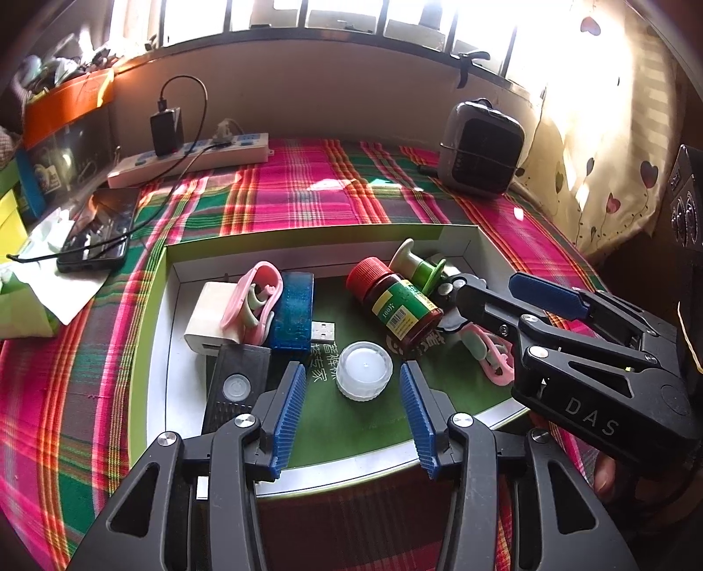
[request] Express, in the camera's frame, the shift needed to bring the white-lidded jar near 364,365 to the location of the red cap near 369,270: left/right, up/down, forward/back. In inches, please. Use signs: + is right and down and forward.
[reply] (0.2, -2.0, 1.1)
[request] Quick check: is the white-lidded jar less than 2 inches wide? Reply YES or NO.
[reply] YES.
